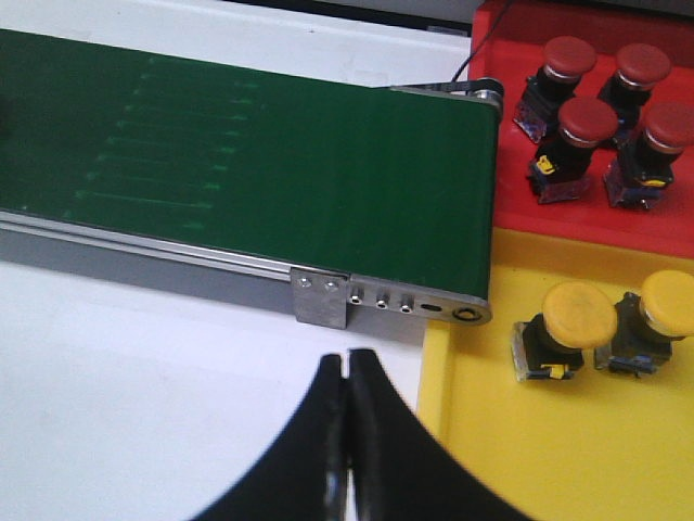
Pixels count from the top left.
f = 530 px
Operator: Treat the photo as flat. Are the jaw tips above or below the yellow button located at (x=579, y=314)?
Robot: The jaw tips appear below the yellow button located at (x=579, y=314) in the photo.
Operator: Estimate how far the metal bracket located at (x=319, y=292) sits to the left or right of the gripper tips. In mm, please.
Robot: Just about 19 mm left.
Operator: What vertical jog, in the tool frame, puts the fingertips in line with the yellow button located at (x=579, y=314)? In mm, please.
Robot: It's 58 mm down in the gripper's frame.
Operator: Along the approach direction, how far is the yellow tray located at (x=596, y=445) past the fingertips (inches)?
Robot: Around 6.3 in forward.
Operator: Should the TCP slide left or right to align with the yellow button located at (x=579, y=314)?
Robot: Right, I think.
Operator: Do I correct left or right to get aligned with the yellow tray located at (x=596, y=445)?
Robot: Right, I think.
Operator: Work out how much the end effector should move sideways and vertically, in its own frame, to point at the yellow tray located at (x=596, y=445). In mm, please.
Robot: Move the gripper 145 mm right and 149 mm down.
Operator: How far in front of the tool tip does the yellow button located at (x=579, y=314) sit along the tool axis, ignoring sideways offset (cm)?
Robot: Roughly 15.0 cm.
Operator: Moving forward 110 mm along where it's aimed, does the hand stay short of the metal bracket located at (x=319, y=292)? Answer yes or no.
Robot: Yes
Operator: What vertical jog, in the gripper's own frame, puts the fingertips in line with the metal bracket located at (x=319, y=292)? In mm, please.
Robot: Move 63 mm down.
